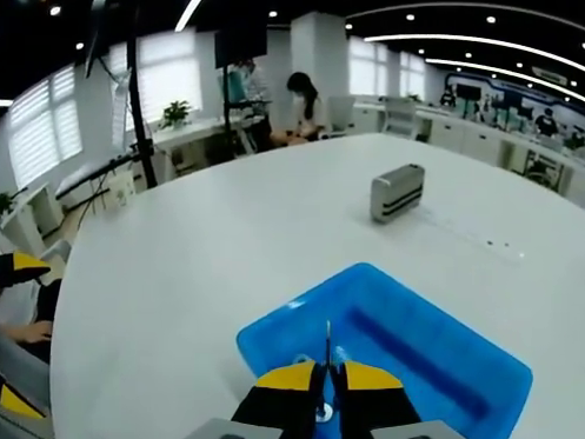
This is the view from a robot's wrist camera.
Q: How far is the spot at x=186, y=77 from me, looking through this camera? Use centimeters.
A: Depth: 349.9 centimeters.
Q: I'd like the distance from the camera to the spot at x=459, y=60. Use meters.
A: 4.043 meters from the camera.
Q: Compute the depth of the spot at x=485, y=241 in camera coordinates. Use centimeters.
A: Somewhere near 28.5 centimeters.
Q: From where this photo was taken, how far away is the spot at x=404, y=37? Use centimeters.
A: I'd estimate 381.9 centimeters.
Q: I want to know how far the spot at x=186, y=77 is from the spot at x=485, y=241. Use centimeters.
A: Just about 459.9 centimeters.
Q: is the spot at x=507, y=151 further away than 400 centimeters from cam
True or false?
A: False
